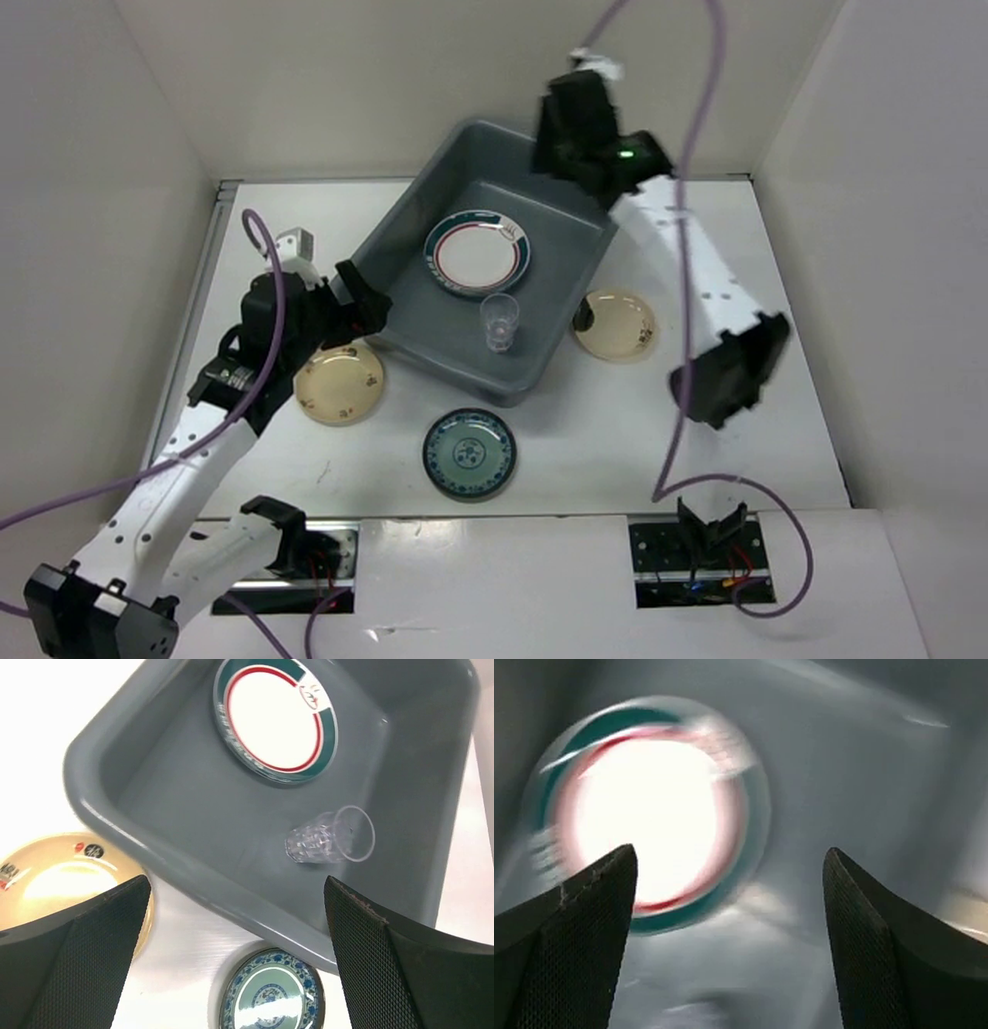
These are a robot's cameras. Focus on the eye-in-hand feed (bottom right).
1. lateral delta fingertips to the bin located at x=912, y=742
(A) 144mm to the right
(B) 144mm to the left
(A) 144mm to the right
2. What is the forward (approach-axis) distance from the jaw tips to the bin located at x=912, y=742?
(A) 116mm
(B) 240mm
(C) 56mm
(B) 240mm
